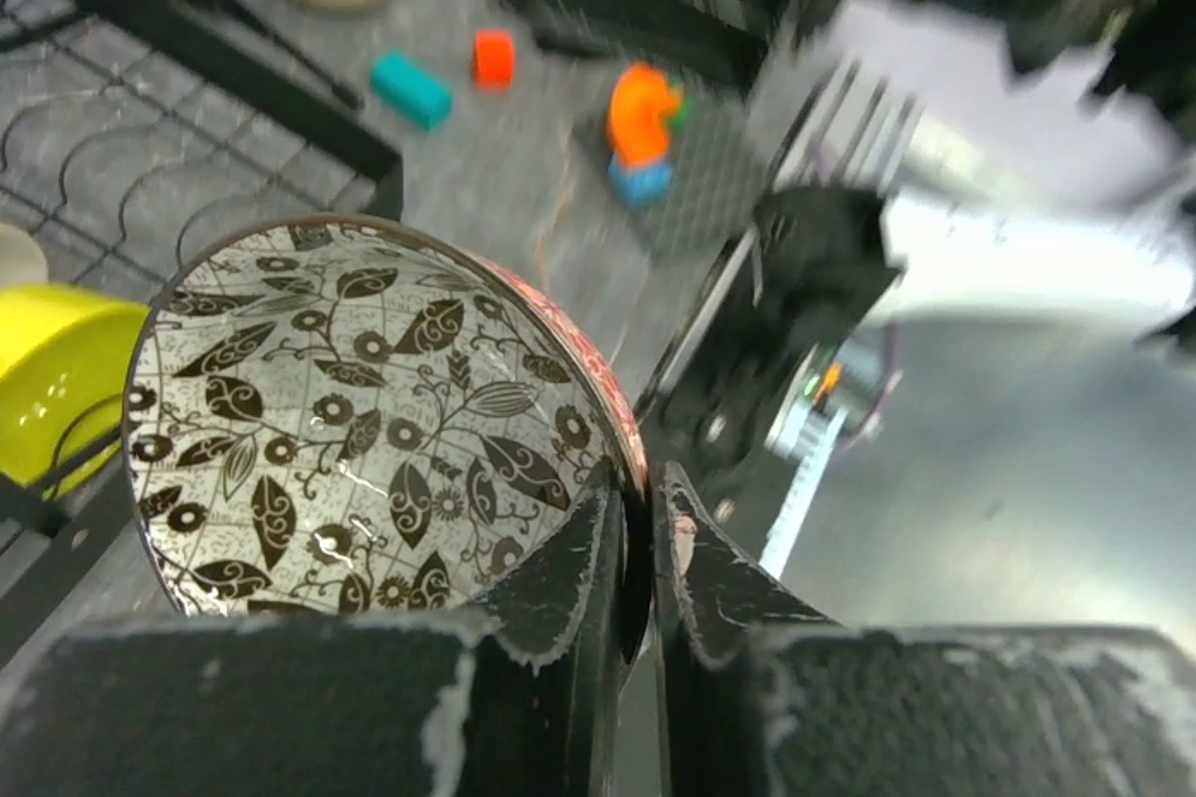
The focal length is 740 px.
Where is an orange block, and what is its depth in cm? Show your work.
Pixel: (492, 40)
Opposite edges: (494, 30), (494, 88)
Size in pixels = 88 - 30 = 58 px
Physical size: about 3.9 cm
Distance from the camera = focal length * physical size / size in pixels = 740 * 3.9 / 58 = 49.8 cm
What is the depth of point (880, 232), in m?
0.409
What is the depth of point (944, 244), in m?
0.411
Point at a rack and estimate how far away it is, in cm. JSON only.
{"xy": [128, 139], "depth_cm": 44.8}
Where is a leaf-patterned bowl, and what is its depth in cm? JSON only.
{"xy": [380, 414], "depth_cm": 18.5}
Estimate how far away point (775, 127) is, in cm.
62.1
